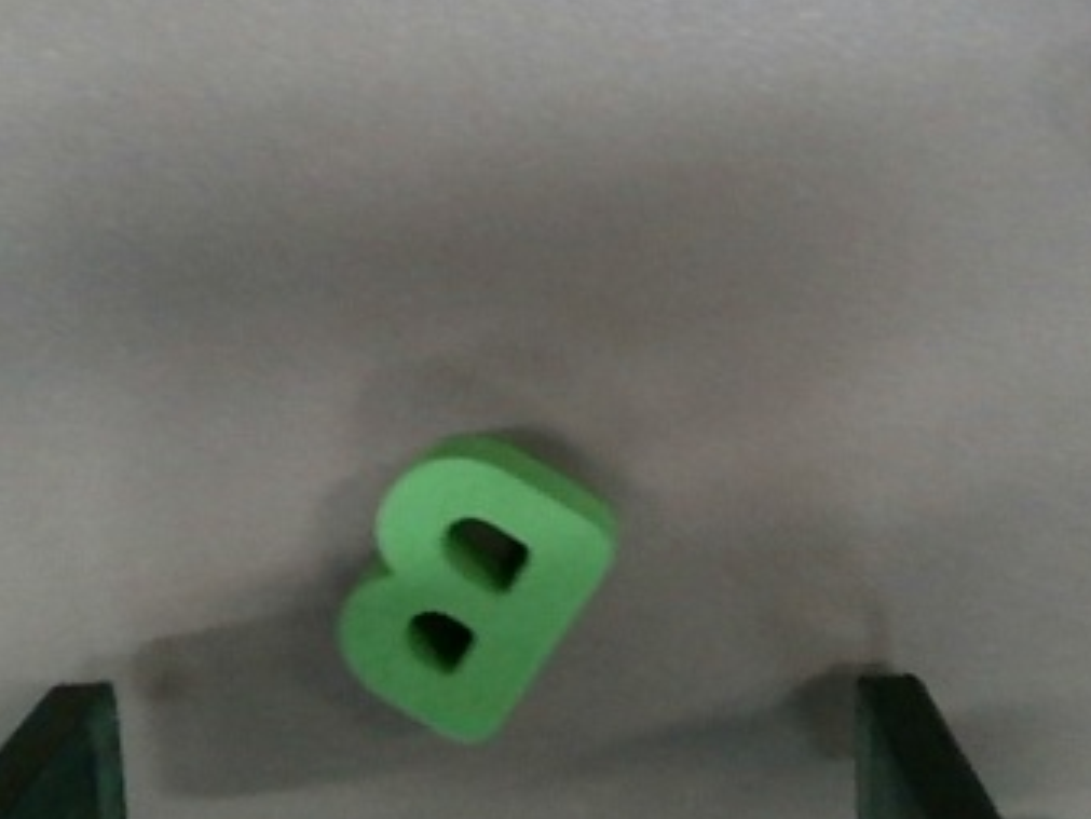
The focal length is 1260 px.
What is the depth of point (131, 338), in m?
0.142
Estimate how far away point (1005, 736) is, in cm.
14.8
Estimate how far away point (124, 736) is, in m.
0.152
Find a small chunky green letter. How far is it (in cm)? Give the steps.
Position in the image: (496, 545)
Edges: (385, 700), (543, 463)
Size in pixels = √((543 - 385)² + (700 - 463)²) = 285 px
Physical size ≈ 3.2 cm
Distance from the camera = focal length · physical size / size in pixels = 1260 · 3.2 / 285 = 14.1 cm
